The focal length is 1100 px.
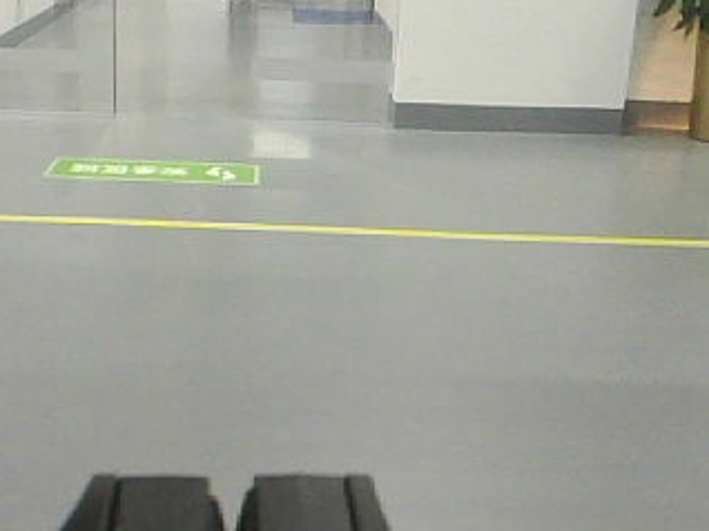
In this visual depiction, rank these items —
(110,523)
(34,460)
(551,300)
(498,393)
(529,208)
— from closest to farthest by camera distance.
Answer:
(110,523) < (34,460) < (498,393) < (551,300) < (529,208)

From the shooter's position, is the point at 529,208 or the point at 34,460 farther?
the point at 529,208

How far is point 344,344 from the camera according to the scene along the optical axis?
2465 millimetres

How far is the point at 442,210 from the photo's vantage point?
11.458 ft

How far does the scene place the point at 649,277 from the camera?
3.02 metres

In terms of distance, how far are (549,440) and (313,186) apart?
1711 millimetres

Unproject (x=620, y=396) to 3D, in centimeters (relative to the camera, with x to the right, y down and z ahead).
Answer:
(53.5, 26.4, 233.9)

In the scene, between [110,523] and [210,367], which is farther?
[210,367]

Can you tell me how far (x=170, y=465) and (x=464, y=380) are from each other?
71.1 cm

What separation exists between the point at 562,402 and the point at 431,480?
43.7 cm

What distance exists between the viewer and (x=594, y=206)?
3.61 meters

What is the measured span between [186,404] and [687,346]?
1172 millimetres

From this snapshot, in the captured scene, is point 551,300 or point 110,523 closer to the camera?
point 110,523

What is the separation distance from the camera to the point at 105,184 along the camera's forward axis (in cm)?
356.8

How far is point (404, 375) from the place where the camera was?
7.678 ft

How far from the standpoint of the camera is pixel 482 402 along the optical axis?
2257mm

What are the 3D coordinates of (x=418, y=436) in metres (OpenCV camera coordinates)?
(0.117, 0.319, 2.102)

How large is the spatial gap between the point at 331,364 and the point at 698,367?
2.604 ft

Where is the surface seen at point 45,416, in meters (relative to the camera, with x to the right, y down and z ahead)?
(-0.583, 0.288, 2.043)

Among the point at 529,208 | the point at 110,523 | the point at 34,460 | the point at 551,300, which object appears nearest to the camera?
the point at 110,523

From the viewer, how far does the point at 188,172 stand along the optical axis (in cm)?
373.7

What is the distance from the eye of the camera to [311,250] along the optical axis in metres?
3.04

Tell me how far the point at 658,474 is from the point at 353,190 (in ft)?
5.83
